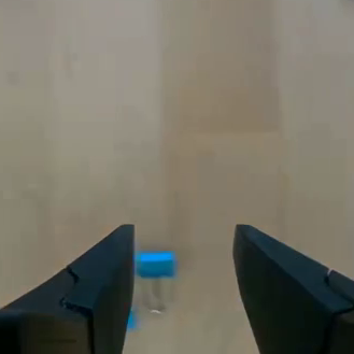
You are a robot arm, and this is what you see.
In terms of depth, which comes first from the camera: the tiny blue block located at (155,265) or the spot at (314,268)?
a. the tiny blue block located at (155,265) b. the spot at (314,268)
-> b.
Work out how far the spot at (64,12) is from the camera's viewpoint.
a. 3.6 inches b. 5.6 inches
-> b.
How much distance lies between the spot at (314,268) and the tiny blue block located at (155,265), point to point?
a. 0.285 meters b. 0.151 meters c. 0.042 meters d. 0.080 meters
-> d.
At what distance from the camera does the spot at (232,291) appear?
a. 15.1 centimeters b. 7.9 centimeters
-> a.
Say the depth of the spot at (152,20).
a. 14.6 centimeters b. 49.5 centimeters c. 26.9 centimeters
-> a.
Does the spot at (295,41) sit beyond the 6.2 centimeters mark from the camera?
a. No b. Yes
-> b.
